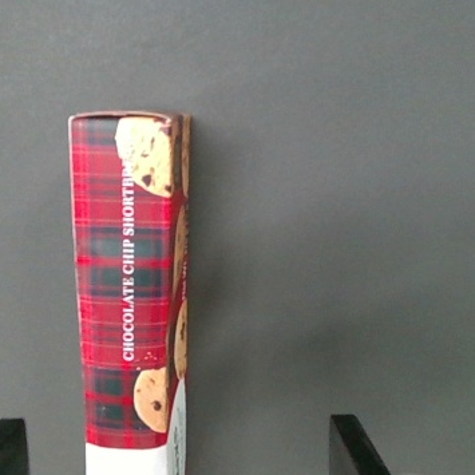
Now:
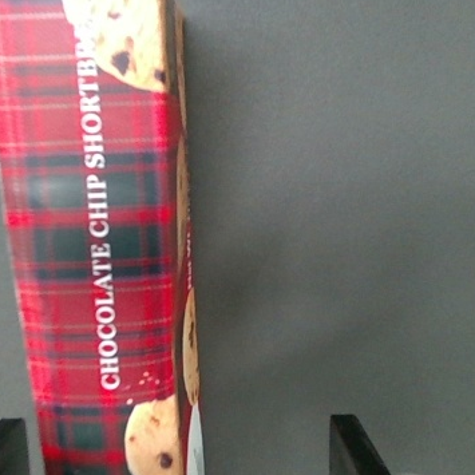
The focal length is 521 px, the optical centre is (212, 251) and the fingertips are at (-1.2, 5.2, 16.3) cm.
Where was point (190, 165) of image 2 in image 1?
[190, 214]
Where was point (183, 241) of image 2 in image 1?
[179, 273]
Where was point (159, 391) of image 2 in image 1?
[156, 363]
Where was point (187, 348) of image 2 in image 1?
[179, 340]
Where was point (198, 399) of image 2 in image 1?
[185, 375]
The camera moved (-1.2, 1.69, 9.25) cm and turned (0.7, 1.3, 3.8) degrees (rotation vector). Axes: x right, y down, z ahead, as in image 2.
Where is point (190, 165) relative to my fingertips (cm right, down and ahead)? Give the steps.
In image 1: (190, 214)
Lens distortion: small
Corrected for the turn = (190, 214) rotated by (-0.7, -1.3, -3.8) degrees = (176, 222)
Disparity in y = 222 - 165 = 57 px
Pixels from centre = 222 - 251 = -29 px
Depth = (focal length * move down - pixels from centre * move ahead) / disparity = (521 * 1.69 - (-29) * 9.25) / 57 = (880.49 - (-268.25)) / 57 = 1148.74 / 57 = 20.2 cm
Right of the camera = (x - centre x) * depth / focal length = (190 - 212) * 20.2 / 521 = -0.9 cm
Down from the camera = (y - centre y) * depth / focal length = (165 - 251) * 20.2 / 521 = -3.3 cm
From the fingertips = (right, down, depth) - fingertips = (-0.9, -3.3, 20.2) - (-1.2, 5.2, 16.3) = (0.3, -8.5, 3.9) cm
Would closing now pinch that exact spot? no
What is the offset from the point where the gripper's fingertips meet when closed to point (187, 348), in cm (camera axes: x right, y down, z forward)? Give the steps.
In image 1: (179, 340)
Lens distortion: small, but the point shifts too little to triangulate reliably
Estimated depth ~ 17.4 cm
Right of the camera = (x - centre x) * depth / focal length = (187 - 212) * 17.4 / 521 = -0.8 cm
Down from the camera = (y - centre y) * depth / focal length = (348 - 251) * 17.4 / 521 = 3.2 cm
From the fingertips = (right, down, depth) - fingertips = (-0.8, 3.2, 17.4) - (-1.2, 5.2, 16.3) = (0.4, -2.0, 1.1) cm
Would closing now pinch that exact spot? maybe
